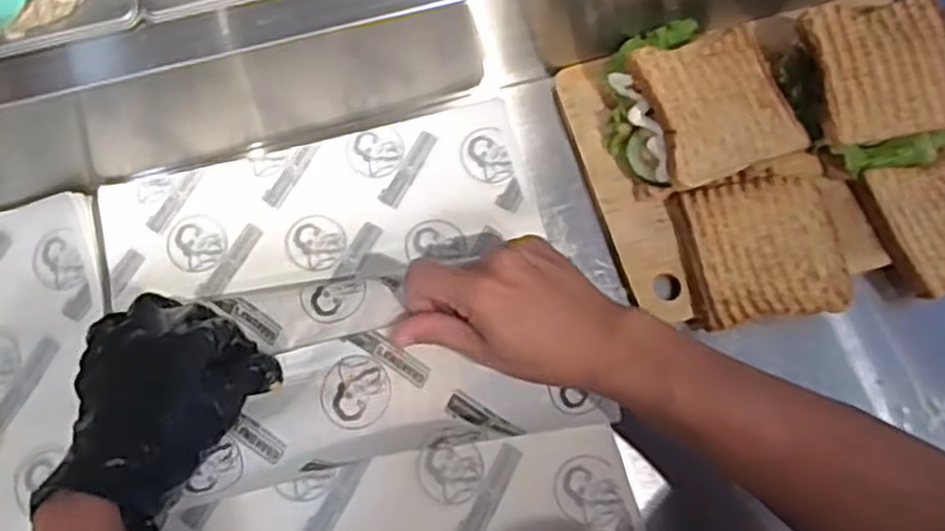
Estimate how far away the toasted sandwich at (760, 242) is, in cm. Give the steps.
Endpoints: (686, 274), (837, 234)
Real span ≈ 10.5 cm
Span in the image = √((837 - 686)² + (274 - 234)²) = 156 px
Focal length ≈ 790 px
Distance from the camera = focal length · real span / span in the image = 790 · 10.5 / 156 = 53.2 cm
